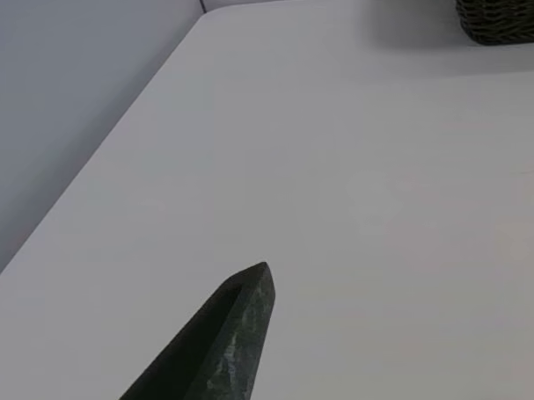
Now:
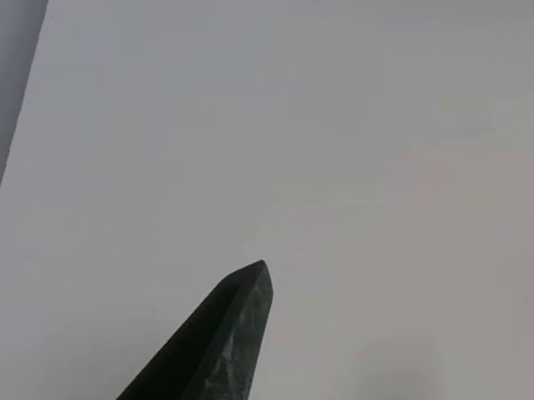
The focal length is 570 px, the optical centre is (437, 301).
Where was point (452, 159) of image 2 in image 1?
[508, 194]
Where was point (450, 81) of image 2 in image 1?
[507, 136]
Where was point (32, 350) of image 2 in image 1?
[22, 352]
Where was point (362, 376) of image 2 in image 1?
[391, 391]
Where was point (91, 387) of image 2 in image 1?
[72, 390]
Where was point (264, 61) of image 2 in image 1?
[324, 124]
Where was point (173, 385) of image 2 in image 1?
on the gripper
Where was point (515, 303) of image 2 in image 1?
out of view
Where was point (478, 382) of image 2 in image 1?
out of view
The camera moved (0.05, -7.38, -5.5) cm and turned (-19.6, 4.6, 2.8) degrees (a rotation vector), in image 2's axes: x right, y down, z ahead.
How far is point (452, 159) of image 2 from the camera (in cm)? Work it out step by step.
In image 1: (508, 194)
Lens distortion: small
With the camera's turn undone = (508, 194) rotated by (19.6, -4.6, -2.8) degrees = (457, -32)
Parallax in y = -32 − 159 = -191 px
Pixels from centre = -32 − 301 = -333 px
Depth = (focal length × move down − pixels from centre × move ahead) ÷ parallax = (570 × (-7.38) − (-333) × (-5.5)) ÷ (-191) = (-4206.6 − 1831.5) ÷ (-191) = -6038.1 ÷ (-191) = 31.6 cm
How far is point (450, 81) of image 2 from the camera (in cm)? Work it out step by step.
In image 1: (507, 136)
Lens distortion: small
With the camera's turn undone = (507, 136) rotated by (19.6, -4.6, -2.8) degrees = (454, -110)
Parallax in y = -110 − 81 = -191 px
Pixels from centre = -110 − 301 = -411 px
Depth = (focal length × move down − pixels from centre × move ahead) ÷ parallax = (570 × (-7.38) − (-411) × (-5.5)) ÷ (-191) = (-4206.6 − 2260.5) ÷ (-191) = -6467.1 ÷ (-191) = 33.9 cm
